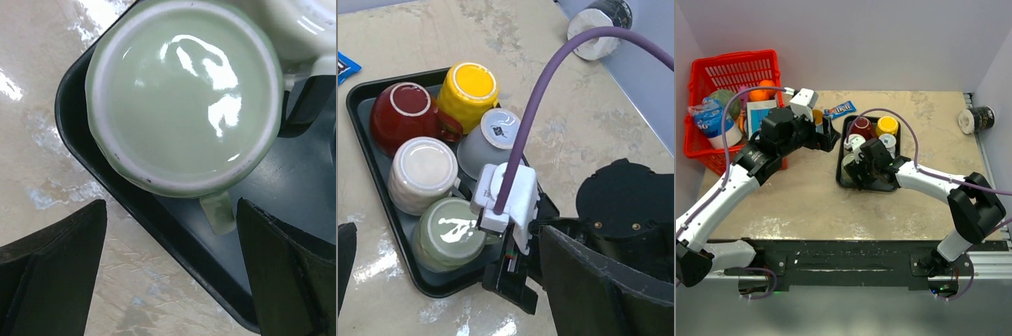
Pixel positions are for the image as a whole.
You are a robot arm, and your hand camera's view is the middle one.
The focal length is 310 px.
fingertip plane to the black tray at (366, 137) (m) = 0.286
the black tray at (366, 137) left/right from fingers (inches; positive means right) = -5.4
